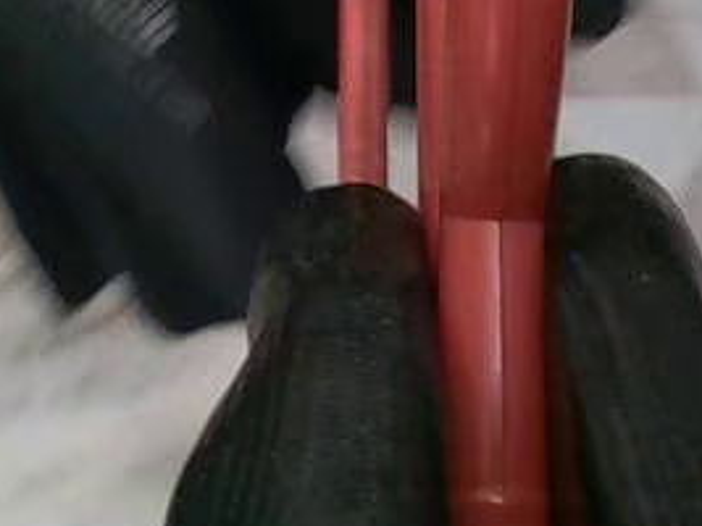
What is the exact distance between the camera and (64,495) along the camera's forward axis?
2.794ft

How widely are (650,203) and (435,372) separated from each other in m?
0.022

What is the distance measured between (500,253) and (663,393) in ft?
0.050

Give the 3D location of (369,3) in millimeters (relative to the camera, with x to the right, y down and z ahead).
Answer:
(2, -30, 121)

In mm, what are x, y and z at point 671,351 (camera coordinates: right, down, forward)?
(20, 5, 66)

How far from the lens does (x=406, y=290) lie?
0.074 metres

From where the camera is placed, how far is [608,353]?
0.067 meters

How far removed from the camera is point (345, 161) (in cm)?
11.6

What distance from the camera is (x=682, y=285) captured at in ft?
0.233

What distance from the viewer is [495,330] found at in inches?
2.84

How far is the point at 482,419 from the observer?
7.1 centimetres

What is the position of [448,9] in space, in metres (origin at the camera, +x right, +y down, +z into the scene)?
(0.007, -0.018, 0.074)

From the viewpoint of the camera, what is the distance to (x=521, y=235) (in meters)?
0.074

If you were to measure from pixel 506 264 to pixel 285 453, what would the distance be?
0.021m

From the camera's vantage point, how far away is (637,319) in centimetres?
6.8
